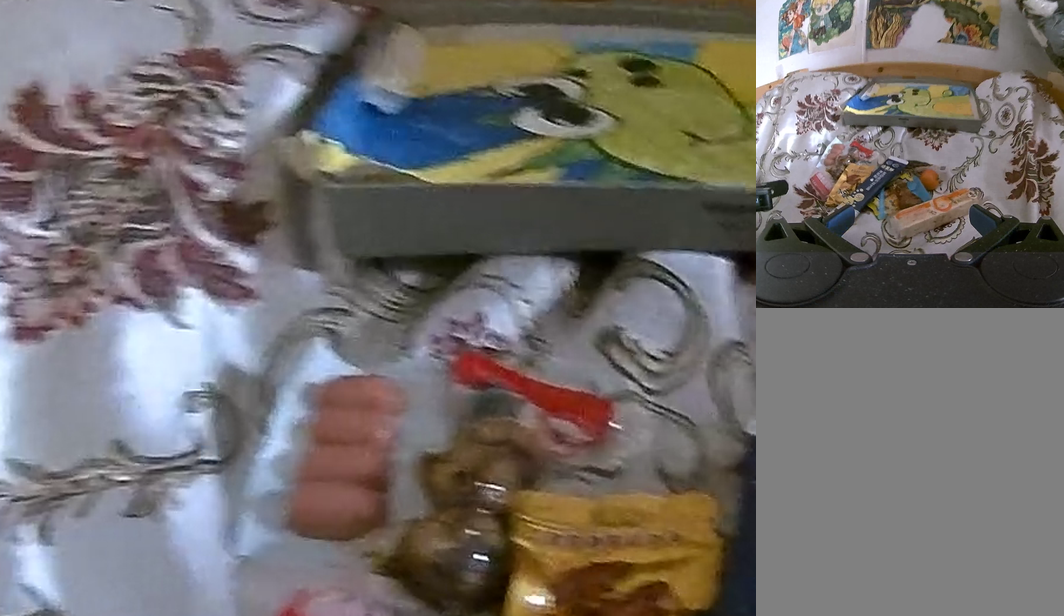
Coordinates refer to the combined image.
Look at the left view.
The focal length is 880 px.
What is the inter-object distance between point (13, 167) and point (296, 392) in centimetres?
17.4

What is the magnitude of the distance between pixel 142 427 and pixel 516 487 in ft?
0.445

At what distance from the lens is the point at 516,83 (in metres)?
0.517

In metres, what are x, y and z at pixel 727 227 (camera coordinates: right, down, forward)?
(0.144, -0.037, 0.344)

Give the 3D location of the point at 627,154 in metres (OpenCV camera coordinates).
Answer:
(0.125, -0.082, 0.432)

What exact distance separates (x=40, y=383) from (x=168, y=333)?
58mm

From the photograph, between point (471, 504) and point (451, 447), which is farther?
point (451, 447)

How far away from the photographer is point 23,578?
22.0cm

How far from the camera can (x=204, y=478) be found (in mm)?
297

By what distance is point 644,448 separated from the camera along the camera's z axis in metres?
0.292

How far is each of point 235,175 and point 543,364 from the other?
177mm

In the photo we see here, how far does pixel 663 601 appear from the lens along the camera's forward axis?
0.727ft

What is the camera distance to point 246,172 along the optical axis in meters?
0.411

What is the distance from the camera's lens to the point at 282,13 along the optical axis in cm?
49.3

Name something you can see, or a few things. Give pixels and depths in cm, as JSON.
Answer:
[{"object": "gray tray", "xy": [681, 232], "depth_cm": 35.0}]

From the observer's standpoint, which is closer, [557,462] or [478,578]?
[478,578]

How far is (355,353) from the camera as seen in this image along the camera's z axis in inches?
13.87

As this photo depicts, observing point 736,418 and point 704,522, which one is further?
point 736,418
